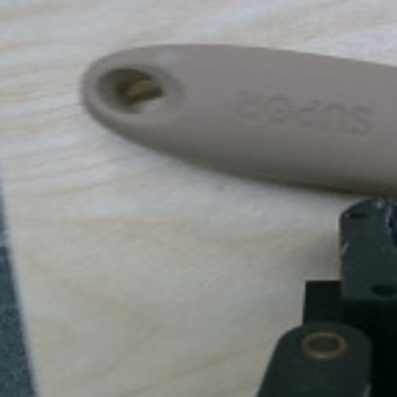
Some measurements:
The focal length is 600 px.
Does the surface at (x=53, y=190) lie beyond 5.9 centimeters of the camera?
Yep.
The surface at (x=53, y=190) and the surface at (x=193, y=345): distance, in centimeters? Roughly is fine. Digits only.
5
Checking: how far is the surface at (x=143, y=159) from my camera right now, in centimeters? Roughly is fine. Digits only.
13
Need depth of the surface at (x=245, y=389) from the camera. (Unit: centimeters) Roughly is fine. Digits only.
13
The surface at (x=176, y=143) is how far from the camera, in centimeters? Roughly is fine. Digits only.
12
